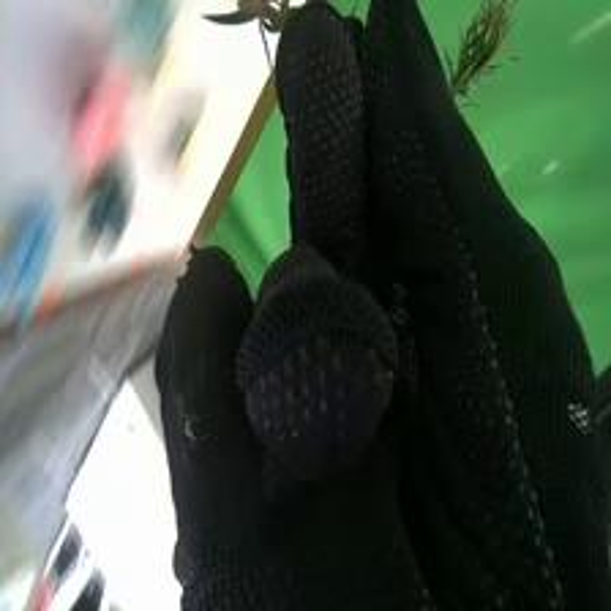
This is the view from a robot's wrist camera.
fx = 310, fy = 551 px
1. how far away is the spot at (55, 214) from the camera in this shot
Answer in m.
Roughly 0.280 meters.
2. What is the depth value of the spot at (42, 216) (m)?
Roughly 0.267 meters.
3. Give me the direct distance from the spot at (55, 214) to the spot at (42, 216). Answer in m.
Roughly 0.014 meters.
